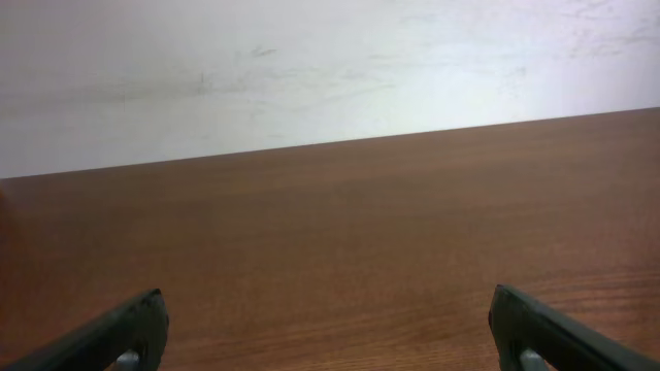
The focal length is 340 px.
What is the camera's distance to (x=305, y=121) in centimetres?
60.4

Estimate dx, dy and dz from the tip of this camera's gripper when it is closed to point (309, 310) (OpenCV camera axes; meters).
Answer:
(-0.018, 0.079, 0.206)

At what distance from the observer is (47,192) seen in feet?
1.77

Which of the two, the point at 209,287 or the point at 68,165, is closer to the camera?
the point at 209,287

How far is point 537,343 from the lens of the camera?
7.4 cm

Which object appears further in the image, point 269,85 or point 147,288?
point 269,85

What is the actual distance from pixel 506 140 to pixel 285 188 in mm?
390

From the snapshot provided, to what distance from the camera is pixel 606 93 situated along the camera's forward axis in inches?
24.89

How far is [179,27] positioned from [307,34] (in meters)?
0.20

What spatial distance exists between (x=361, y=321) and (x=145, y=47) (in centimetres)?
51.8

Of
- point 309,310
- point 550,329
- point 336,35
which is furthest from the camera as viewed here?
point 336,35

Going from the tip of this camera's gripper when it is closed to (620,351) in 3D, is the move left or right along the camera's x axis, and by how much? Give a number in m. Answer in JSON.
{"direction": "right", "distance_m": 0.053}

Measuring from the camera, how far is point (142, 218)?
453 millimetres

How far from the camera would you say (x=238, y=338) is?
28.1cm

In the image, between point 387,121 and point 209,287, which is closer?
point 209,287

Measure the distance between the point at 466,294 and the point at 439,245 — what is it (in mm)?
67

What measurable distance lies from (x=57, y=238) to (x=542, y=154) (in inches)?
27.85

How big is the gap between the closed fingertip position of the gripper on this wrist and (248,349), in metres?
0.21

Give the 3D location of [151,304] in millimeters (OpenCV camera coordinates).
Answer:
(-47, 31, 87)

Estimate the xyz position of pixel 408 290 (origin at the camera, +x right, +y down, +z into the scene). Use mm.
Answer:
(73, 97, 313)

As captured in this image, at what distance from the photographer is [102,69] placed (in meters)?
0.53

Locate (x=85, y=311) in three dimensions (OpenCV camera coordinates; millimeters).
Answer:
(-237, 121, 319)

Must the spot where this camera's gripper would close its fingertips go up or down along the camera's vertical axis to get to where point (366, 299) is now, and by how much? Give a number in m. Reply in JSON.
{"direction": "down", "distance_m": 0.071}

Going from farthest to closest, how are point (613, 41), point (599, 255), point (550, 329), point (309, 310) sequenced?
point (613, 41)
point (599, 255)
point (309, 310)
point (550, 329)

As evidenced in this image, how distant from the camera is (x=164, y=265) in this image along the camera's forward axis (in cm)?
36.9

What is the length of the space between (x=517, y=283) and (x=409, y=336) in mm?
119

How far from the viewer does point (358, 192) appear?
46.9 cm
